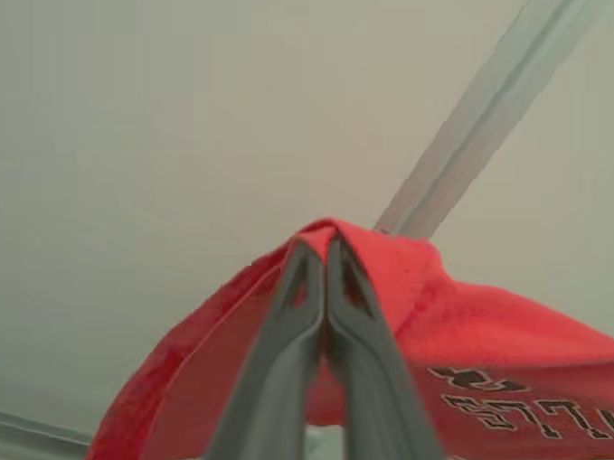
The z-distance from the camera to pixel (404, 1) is 33 cm.
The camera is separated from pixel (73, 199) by 36 cm.
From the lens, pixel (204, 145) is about 37 cm away.
